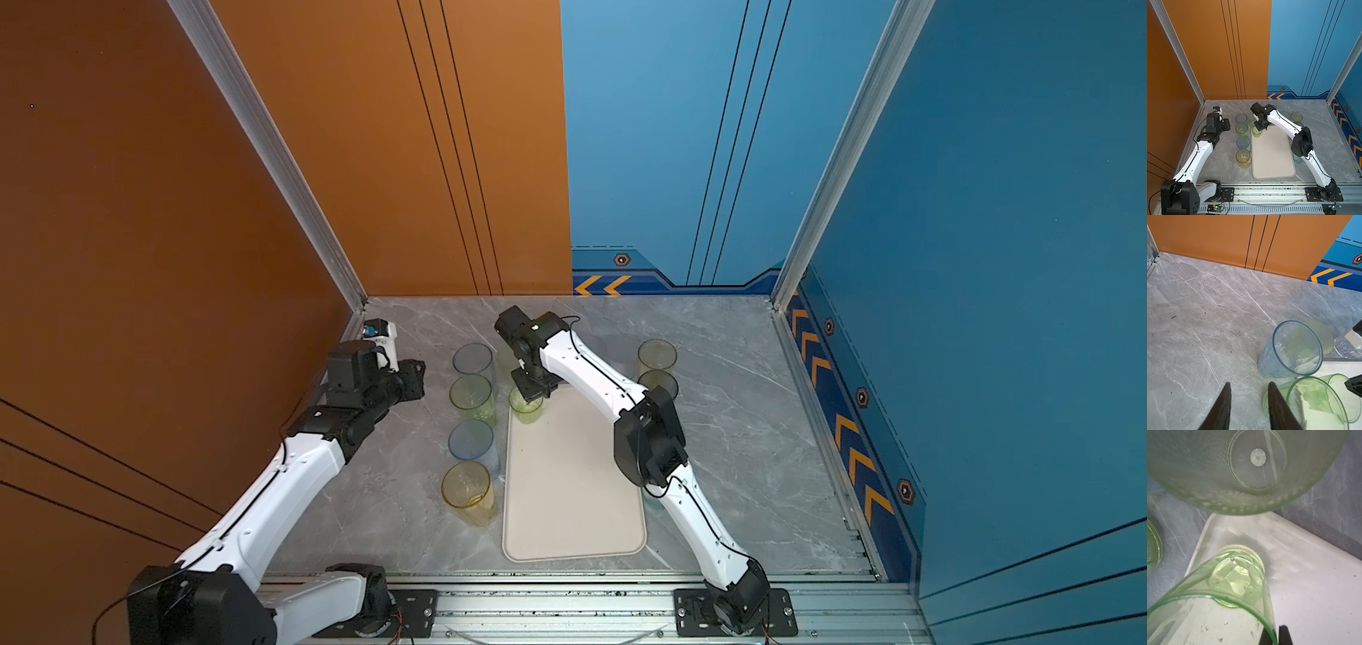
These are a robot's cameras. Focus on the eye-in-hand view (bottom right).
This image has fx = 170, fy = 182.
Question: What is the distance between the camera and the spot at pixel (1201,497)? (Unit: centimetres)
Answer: Approximately 6.5 cm

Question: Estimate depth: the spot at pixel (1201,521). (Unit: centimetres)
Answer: Approximately 16.2 cm

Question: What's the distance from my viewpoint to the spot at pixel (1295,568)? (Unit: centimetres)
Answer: Approximately 15.7 cm

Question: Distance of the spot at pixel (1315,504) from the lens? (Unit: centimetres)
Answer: Approximately 14.7 cm

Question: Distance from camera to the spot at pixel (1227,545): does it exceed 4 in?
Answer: Yes

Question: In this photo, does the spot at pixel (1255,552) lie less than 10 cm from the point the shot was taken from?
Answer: No

